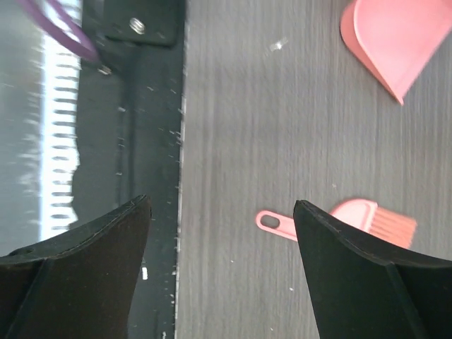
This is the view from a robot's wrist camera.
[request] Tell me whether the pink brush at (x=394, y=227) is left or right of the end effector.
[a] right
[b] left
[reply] a
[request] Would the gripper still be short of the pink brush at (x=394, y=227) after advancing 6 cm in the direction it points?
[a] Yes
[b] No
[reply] a
